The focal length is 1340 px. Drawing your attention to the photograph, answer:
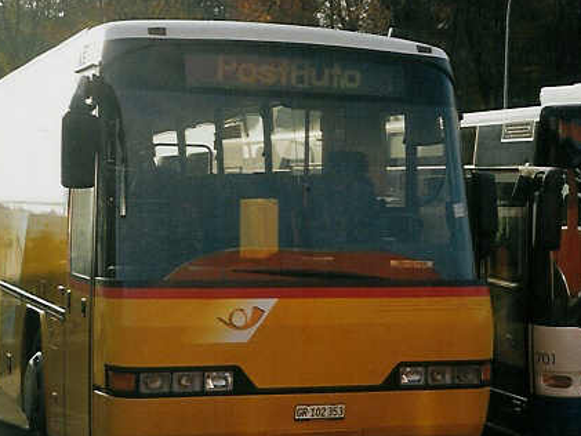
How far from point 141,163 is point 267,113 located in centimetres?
76

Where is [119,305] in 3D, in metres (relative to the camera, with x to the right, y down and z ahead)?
(-0.89, 0.46, 7.05)

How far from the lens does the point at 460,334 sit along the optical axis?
7513mm

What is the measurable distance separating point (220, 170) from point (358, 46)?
123 cm

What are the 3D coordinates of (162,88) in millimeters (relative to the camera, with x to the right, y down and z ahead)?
(-701, -707, 7357)

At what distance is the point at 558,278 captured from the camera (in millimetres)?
8992

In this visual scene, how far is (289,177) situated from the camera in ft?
24.0

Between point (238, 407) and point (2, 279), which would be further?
point (2, 279)

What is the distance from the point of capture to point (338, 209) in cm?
733

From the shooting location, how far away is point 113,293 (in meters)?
7.09

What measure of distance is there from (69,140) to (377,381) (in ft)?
6.93

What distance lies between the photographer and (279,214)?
7.24 m

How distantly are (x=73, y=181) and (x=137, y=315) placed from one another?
2.60 ft

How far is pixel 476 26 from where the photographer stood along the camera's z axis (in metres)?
23.4

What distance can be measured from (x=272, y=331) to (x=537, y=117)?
3.11 meters

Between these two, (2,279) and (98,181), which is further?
(2,279)

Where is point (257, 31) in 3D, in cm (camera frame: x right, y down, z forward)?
(-19, -107, 765)

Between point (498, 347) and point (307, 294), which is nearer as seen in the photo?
point (307, 294)

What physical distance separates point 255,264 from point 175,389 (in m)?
0.78

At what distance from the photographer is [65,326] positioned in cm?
802

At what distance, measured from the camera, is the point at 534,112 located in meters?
9.45
